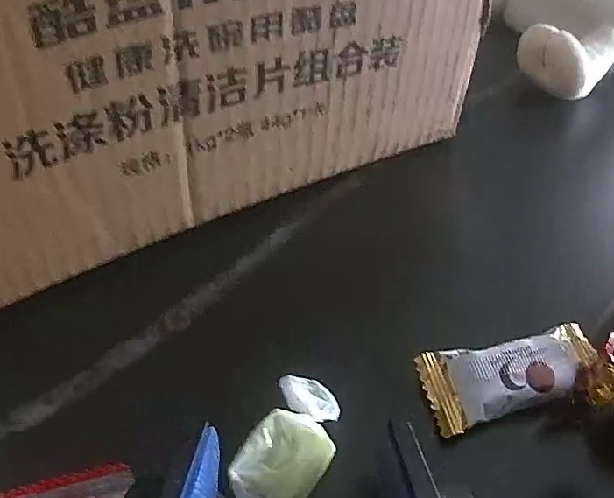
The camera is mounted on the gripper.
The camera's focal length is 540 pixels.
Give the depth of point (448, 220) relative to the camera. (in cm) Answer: 19.8
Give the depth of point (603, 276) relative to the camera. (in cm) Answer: 18.1
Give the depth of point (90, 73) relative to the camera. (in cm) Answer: 12.7
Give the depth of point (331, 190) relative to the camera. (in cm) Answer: 20.8
